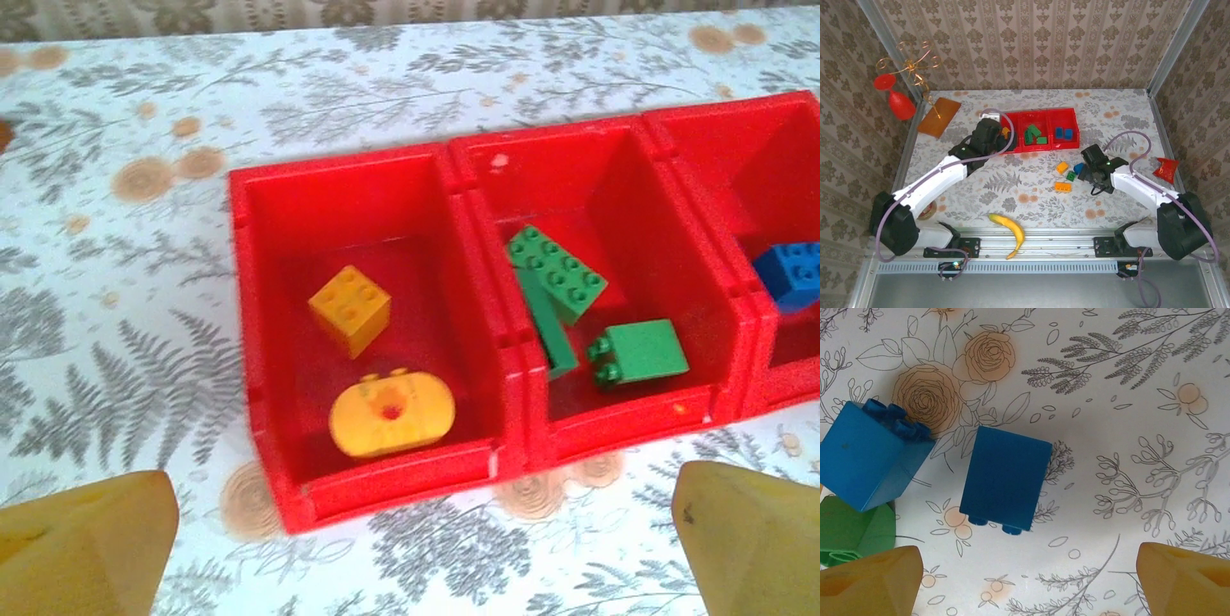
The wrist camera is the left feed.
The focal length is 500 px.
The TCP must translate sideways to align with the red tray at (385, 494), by 16 millimetres to the left.
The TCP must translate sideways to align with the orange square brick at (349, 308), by 38 millimetres to the left.
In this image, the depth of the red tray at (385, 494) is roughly 239 millimetres.
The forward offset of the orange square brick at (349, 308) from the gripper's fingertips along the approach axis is 173 millimetres.
